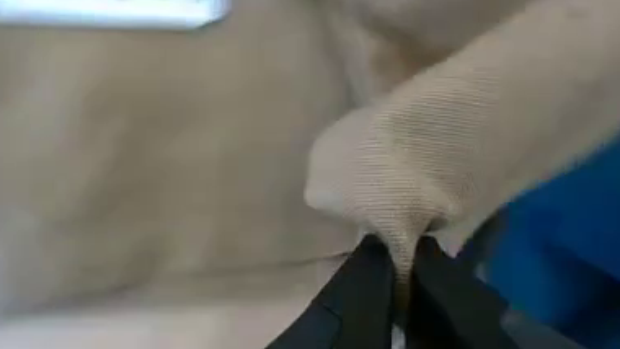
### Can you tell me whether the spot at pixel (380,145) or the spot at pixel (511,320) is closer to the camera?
The spot at pixel (511,320).

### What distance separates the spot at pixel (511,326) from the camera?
66 mm.

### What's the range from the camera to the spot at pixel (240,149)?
140 mm.

